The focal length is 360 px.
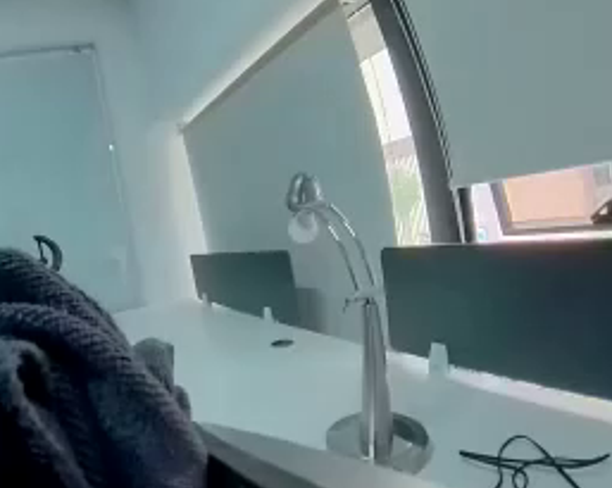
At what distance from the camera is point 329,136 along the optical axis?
3.870 feet

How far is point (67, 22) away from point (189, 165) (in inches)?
44.86

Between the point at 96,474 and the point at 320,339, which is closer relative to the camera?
the point at 96,474

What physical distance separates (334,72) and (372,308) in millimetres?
833

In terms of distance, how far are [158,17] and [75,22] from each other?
552 millimetres

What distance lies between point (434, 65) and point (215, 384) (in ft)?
3.133

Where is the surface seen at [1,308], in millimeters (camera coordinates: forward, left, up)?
(56, 62, -14)

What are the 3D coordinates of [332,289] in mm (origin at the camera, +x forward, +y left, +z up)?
(1286, -90, -150)

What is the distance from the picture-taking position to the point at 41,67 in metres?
1.478

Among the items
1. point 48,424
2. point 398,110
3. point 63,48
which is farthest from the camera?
point 63,48

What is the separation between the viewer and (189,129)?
6.179 ft

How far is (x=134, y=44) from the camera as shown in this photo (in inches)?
71.73

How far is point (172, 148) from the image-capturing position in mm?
1943

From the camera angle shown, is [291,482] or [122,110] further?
[122,110]

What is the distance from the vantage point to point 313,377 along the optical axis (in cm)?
83.1

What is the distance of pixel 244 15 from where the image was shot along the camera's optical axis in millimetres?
1188

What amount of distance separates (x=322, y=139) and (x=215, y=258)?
0.680 meters

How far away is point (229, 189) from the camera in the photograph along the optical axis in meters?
1.701

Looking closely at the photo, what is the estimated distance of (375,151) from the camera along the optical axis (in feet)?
3.524

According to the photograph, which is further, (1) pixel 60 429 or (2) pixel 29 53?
(2) pixel 29 53

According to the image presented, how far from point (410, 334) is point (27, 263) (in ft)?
2.779

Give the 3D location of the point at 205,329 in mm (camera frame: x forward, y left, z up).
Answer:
(1282, 348, -318)

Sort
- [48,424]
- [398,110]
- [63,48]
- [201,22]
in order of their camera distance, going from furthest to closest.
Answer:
[63,48]
[201,22]
[398,110]
[48,424]
